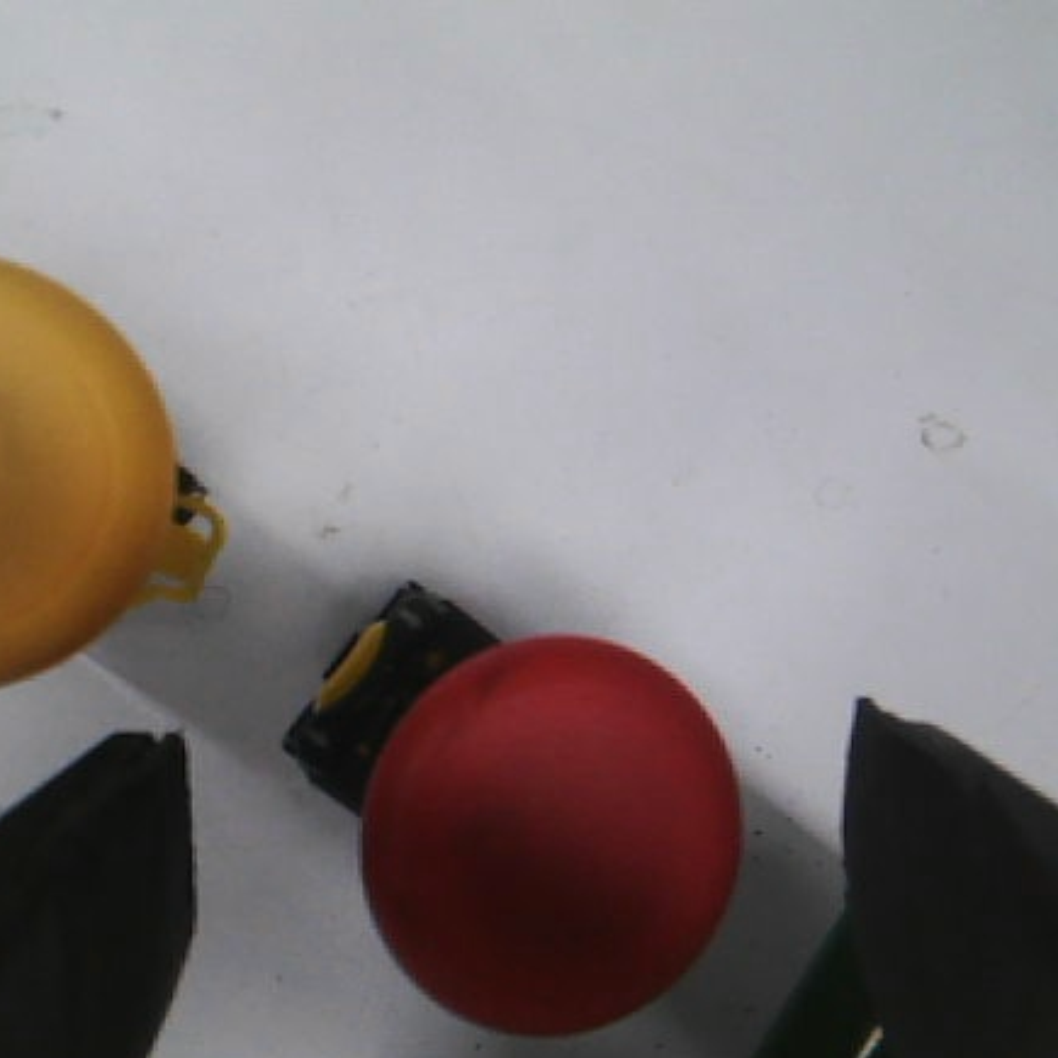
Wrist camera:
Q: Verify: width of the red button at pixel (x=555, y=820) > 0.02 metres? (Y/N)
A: Y.
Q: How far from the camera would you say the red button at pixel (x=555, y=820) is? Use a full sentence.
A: Relative to the camera, the red button at pixel (x=555, y=820) sits at a depth of 11.6 centimetres.
